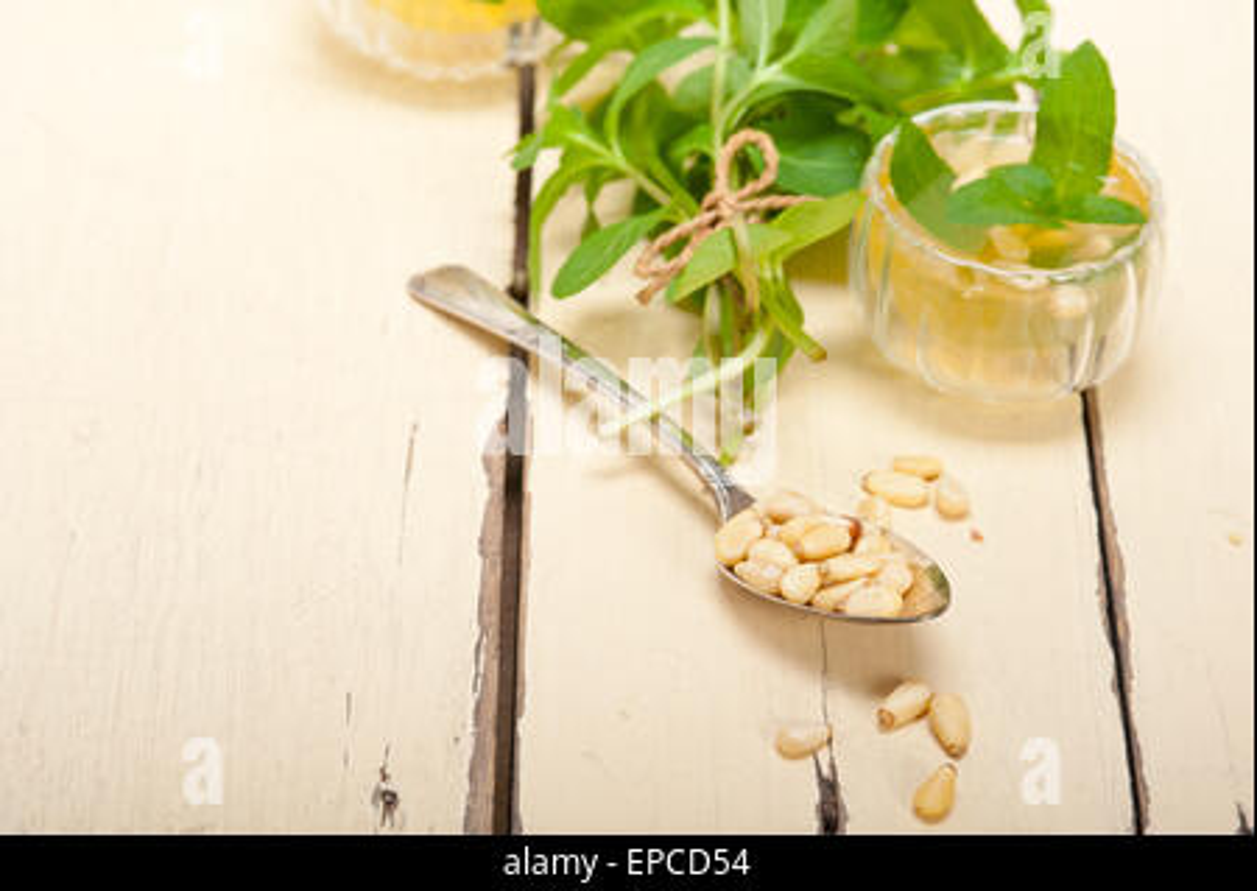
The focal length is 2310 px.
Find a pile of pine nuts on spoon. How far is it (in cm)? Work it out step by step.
Pixel: (842, 546)
Endpoints: (724, 565), (967, 512)
Apparent size = √((967 - 724)² + (565 - 512)²) = 249 px
True size ≈ 5.3 cm
Depth = focal length · true size / apparent size = 2310 · 5.3 / 249 = 49.2 cm
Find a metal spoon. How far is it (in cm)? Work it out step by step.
Pixel: (610, 384)
Endpoints: (425, 272), (934, 618)
Apparent size = √((934 - 425)² + (618 - 272)²) = 615 px
True size ≈ 14.6 cm
Depth = focal length · true size / apparent size = 2310 · 14.6 / 615 = 54.8 cm
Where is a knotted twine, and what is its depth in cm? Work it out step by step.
Pixel: (716, 213)
Endpoints: (638, 294), (775, 152)
Apparent size = √((775 - 638)² + (294 - 152)²) = 197 px
True size ≈ 4.5 cm
Depth = focal length · true size / apparent size = 2310 · 4.5 / 197 = 52.8 cm
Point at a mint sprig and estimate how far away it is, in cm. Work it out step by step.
Pixel: (1040, 177)
Endpoints: (920, 222), (1115, 124)
Apparent size = √((1115 - 920)² + (222 - 124)²) = 218 px
True size ≈ 4.7 cm
Depth = focal length · true size / apparent size = 2310 · 4.7 / 218 = 49.8 cm
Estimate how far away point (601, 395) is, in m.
0.541
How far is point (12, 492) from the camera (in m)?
0.523
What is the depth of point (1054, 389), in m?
0.530
